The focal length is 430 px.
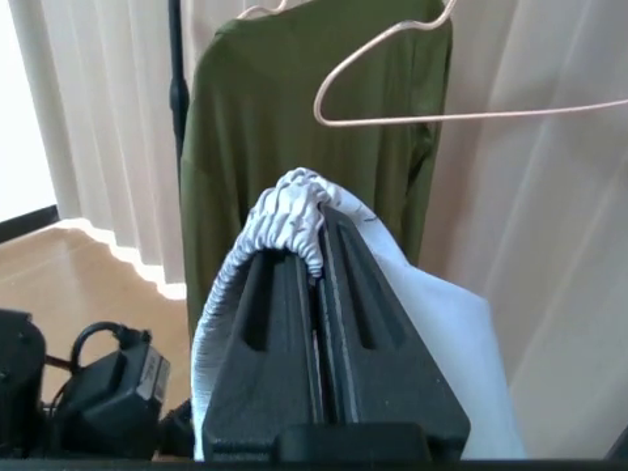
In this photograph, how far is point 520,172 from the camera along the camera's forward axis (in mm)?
654

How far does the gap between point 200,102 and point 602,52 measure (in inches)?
19.26

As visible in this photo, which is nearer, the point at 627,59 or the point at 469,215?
the point at 627,59

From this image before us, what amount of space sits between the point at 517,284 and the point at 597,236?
140 mm

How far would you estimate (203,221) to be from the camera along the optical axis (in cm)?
48.8

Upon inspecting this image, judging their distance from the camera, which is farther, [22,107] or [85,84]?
[22,107]

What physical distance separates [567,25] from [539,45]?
3.4 centimetres

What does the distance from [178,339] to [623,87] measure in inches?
48.21

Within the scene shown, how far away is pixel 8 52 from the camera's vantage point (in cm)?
151.0

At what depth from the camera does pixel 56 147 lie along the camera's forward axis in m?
1.399

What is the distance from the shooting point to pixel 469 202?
28.17 inches

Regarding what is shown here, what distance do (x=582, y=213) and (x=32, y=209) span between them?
2029 millimetres

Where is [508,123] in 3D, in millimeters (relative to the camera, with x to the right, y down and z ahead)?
(279, -161, 635)

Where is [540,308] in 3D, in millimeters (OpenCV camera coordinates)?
(369, 119, 723)

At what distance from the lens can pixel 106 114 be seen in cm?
115.8

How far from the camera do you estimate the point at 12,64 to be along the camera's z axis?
5.039 ft

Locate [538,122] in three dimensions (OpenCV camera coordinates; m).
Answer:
(0.309, -0.156, 0.613)

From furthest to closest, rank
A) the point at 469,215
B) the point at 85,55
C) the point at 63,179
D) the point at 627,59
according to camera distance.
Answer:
the point at 63,179 → the point at 85,55 → the point at 469,215 → the point at 627,59

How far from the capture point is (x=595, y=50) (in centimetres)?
54.9

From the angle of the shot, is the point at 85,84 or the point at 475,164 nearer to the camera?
the point at 475,164

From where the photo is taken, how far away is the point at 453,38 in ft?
2.059

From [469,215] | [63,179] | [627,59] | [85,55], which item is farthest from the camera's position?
[63,179]

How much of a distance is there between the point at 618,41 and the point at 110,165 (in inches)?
48.07
